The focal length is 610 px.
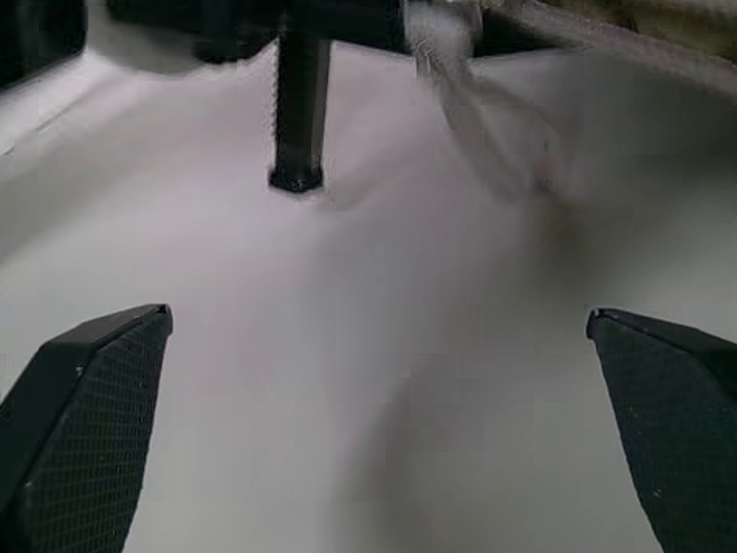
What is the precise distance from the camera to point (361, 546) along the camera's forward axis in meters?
0.11

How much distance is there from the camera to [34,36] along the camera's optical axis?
88 millimetres

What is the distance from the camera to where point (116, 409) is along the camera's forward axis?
7.5cm

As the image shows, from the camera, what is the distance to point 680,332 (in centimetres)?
8.4

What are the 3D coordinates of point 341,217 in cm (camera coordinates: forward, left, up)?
(16.8, 0.7, 1.6)

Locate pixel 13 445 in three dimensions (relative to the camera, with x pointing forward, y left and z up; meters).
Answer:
(0.058, 0.035, -0.017)

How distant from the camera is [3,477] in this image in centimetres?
5.5

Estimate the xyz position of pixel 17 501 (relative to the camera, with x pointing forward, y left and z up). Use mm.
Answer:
(53, 32, -21)

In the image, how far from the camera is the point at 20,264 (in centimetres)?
22.5

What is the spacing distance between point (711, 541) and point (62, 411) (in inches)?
2.96

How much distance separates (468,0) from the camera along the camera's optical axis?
8.5 cm

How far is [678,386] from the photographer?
0.08 m

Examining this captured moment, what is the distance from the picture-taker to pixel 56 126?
0.924 ft

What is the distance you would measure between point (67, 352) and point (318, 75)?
0.10 meters
